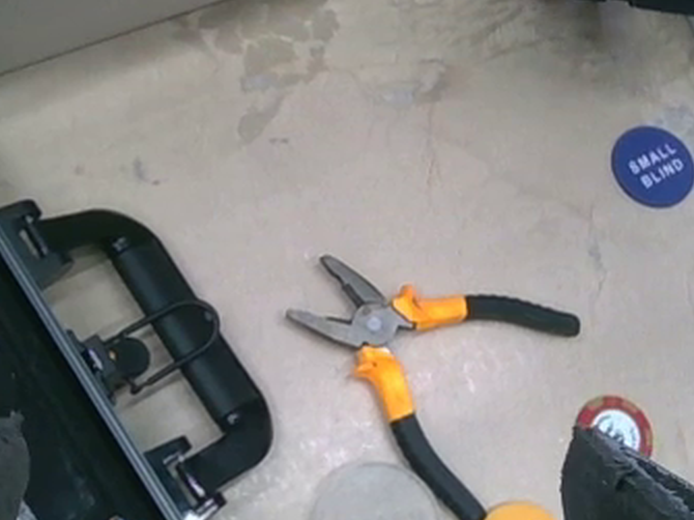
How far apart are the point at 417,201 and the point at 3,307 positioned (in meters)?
0.206

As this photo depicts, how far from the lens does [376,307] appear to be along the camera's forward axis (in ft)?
1.382

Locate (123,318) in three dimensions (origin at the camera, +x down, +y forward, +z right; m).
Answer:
(0.027, 0.406, -0.102)

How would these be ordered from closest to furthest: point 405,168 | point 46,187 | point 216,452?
point 216,452 → point 46,187 → point 405,168

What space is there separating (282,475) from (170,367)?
0.234 ft

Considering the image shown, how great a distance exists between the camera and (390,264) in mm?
443

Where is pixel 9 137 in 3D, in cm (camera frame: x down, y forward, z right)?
(-5.8, 42.9, -16.2)

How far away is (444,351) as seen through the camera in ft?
1.418

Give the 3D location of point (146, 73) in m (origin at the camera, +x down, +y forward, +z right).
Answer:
(-0.094, 0.454, -0.102)

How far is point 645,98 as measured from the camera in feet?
1.653

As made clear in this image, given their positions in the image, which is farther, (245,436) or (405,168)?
(405,168)

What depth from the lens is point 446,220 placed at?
1.495 feet

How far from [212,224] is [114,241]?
0.052m

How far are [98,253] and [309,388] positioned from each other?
0.116 metres

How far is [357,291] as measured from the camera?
42.4cm

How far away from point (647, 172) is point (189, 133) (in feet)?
0.801

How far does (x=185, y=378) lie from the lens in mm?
390

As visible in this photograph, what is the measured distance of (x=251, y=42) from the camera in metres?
0.471

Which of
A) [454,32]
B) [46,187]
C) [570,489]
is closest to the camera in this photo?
[570,489]

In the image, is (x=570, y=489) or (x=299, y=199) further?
(x=299, y=199)

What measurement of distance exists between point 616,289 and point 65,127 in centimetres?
28.9

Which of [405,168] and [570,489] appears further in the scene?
[405,168]

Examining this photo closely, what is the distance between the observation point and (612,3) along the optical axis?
1.709ft
